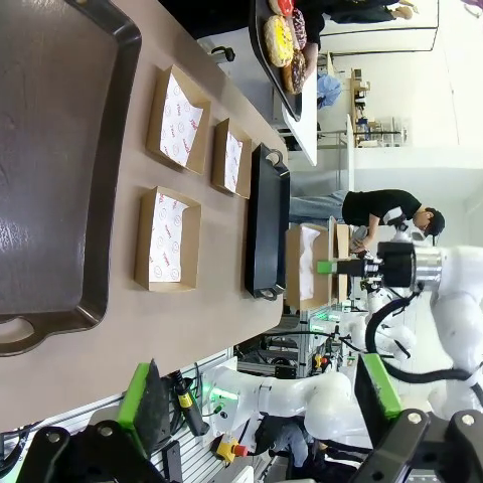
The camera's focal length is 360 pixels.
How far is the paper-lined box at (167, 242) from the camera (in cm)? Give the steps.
Real span ≈ 15.5 cm
Edge pixels: (165, 290), (171, 190)
Span in pixels = sqrt((171 - 165)^2 + (290 - 190)^2) = 100 px
Depth = focal length * real span / span in pixels = 360 * 15.5 / 100 = 55.8 cm
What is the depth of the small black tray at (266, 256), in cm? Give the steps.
Real span ≈ 41.3 cm
Edge pixels: (264, 297), (271, 149)
Span in pixels = sqrt((271 - 264)^2 + (297 - 149)^2) = 148 px
Depth = focal length * real span / span in pixels = 360 * 41.3 / 148 = 100.5 cm
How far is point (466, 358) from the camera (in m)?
0.576
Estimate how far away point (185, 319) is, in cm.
60.7
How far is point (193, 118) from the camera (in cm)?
59.9
